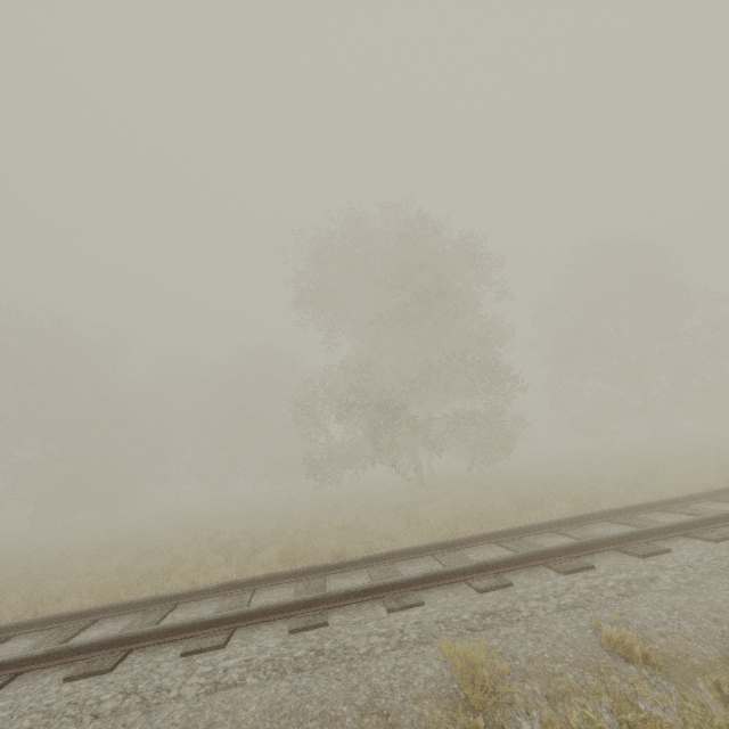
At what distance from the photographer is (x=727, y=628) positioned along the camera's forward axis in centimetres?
362

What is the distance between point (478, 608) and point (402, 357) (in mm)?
18227

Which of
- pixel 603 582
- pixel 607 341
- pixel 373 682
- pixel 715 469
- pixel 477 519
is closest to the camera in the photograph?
pixel 373 682

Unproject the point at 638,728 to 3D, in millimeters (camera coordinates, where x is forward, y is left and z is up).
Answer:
(2836, -2131, -2832)

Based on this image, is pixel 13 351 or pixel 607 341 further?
pixel 13 351

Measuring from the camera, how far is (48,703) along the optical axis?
3736 millimetres

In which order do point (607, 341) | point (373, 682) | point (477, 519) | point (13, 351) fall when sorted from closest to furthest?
1. point (373, 682)
2. point (477, 519)
3. point (607, 341)
4. point (13, 351)

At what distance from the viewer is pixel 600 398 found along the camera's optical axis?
1358 inches

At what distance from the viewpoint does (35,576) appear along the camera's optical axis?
37.6 feet

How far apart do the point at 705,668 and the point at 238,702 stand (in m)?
4.29

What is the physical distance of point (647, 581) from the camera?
4.61 metres

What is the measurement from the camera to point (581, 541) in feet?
18.1

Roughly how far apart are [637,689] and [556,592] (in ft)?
4.67

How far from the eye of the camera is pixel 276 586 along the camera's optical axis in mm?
6328

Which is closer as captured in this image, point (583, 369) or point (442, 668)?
point (442, 668)

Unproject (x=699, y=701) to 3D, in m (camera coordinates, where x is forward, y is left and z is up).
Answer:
(3.06, -2.82, -2.83)

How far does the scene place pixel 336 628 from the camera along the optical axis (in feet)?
14.3

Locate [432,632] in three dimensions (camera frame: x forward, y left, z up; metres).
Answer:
(4.14, -0.77, -3.05)

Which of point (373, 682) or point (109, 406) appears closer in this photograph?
point (373, 682)
